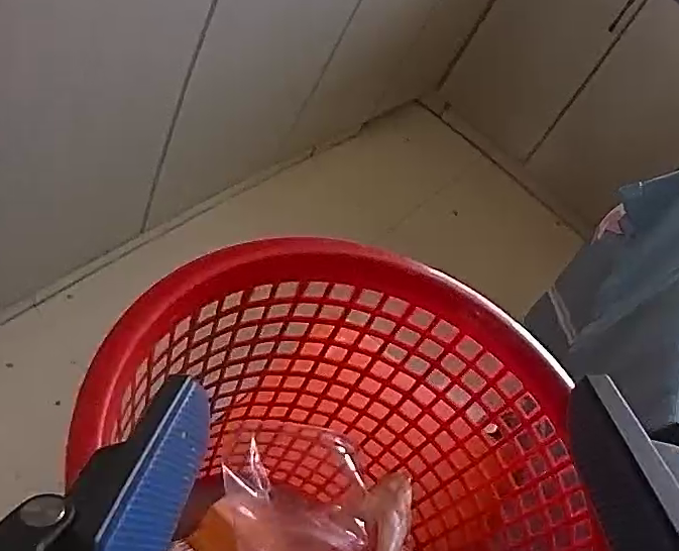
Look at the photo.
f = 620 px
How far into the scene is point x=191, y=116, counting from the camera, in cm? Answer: Around 90.3 cm
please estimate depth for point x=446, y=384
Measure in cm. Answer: Around 27.5 cm
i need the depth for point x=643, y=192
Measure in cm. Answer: Around 70.6 cm
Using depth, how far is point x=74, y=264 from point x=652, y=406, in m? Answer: Around 0.876 m
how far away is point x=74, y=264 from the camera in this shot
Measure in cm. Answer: Around 93.9 cm
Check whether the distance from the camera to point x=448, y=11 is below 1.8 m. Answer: Yes
